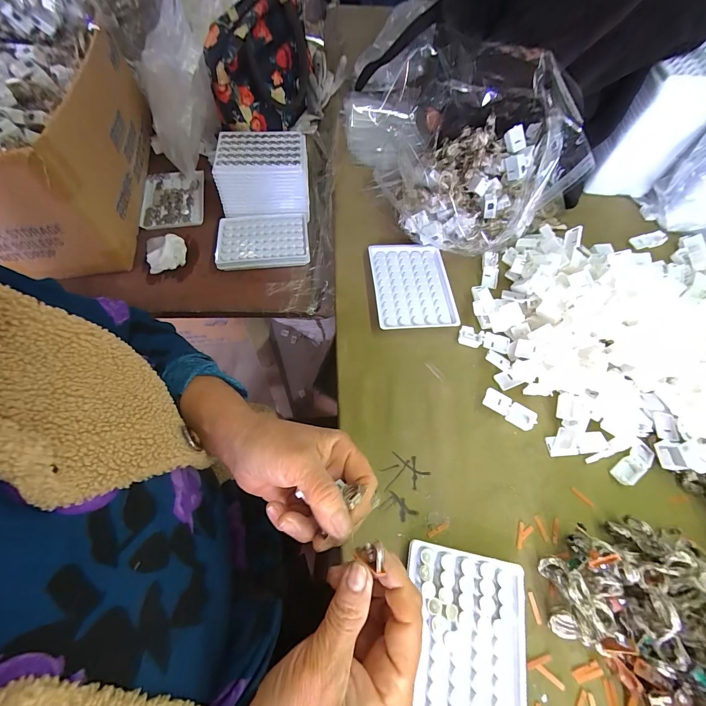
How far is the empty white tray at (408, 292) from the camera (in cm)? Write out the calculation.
Endpoints: (369, 247), (459, 324)
Physical size ≈ 15.1 cm
Size in the image = sqrt((459 - 369)^2 + (324 - 247)^2) = 118 px
Focal length ≈ 340 px
Distance = focal length * physical size / size in the image = 340 * 15.1 / 118 = 43.5 cm
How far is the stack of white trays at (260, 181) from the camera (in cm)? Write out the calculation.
Endpoints: (212, 174), (308, 174)
Physical size ≈ 14.5 cm
Size in the image = 308 - 212 = 96 px
Distance = focal length * physical size / size in the image = 340 * 14.5 / 96 = 51.4 cm
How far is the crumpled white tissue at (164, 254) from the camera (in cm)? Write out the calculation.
Endpoints: (145, 253), (187, 253)
Physical size ≈ 5.9 cm
Size in the image = 187 - 145 = 42 px
Distance = focal length * physical size / size in the image = 340 * 5.9 / 42 = 47.8 cm
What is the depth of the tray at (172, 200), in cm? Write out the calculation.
Endpoints: (142, 200), (203, 200)
Physical size ≈ 9.8 cm
Size in the image = 203 - 142 = 61 px
Distance = focal length * physical size / size in the image = 340 * 9.8 / 61 = 54.6 cm
